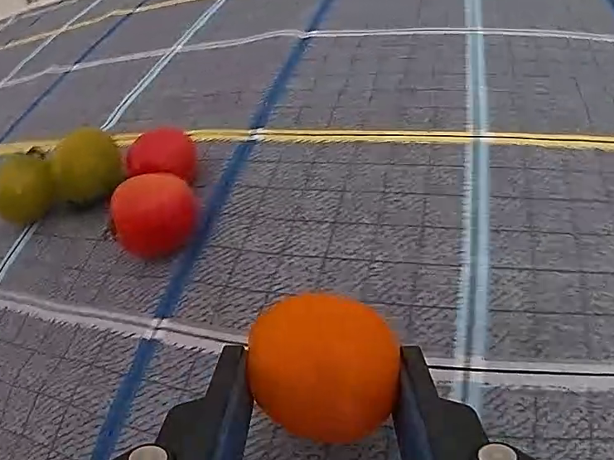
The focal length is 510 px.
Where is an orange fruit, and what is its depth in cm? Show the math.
Position in the image: (321, 354)
Edges: (247, 363), (398, 372)
Size in pixels = sqrt((398 - 247)^2 + (372 - 363)^2) = 151 px
Actual size: about 3.3 cm
Distance = focal length * actual size / size in pixels = 510 * 3.3 / 151 = 11.1 cm
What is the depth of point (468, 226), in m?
0.175
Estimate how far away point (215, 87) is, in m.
0.283
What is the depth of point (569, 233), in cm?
16.4
